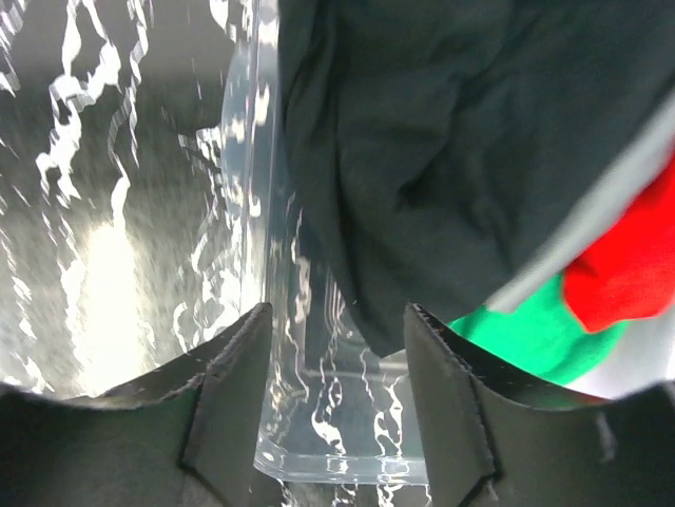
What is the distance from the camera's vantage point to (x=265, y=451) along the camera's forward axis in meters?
0.356

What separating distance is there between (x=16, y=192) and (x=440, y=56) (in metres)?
0.311

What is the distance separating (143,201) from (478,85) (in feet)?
0.807

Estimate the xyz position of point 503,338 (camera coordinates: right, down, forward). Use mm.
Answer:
(114, 56, 289)

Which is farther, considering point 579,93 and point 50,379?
point 50,379

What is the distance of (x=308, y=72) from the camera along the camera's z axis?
252 millimetres

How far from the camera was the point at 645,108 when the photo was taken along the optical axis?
0.220 m

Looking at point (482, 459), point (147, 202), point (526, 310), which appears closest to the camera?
point (482, 459)

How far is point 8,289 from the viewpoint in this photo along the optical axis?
12.23 inches

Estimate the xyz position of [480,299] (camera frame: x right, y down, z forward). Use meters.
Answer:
(0.078, 0.023, 0.232)

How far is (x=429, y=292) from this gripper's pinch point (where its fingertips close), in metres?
0.103

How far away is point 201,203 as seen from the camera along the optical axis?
1.025 feet

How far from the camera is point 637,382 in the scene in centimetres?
30.5

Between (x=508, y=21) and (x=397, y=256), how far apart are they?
15.7 cm

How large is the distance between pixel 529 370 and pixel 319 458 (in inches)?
7.65

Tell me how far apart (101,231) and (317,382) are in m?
0.208

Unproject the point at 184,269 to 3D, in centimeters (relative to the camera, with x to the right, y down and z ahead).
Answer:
(-12.3, 0.9, 32.0)

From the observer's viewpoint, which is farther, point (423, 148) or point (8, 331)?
point (8, 331)

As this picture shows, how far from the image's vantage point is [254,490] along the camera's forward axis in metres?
0.362

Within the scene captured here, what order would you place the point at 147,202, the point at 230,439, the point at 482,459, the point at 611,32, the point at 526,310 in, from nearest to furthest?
the point at 482,459, the point at 230,439, the point at 611,32, the point at 526,310, the point at 147,202

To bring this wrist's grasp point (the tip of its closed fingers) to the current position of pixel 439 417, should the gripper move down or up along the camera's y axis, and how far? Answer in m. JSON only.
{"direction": "down", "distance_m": 0.021}

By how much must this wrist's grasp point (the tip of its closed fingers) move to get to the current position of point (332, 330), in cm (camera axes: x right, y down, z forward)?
(-0.6, 4.0, 19.1)

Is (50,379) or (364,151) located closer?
(364,151)

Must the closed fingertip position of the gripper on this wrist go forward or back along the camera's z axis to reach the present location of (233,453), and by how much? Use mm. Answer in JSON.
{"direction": "back", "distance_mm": 49}

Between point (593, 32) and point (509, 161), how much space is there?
8.5 centimetres

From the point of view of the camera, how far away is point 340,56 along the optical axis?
25.6 cm

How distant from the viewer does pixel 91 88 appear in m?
0.290
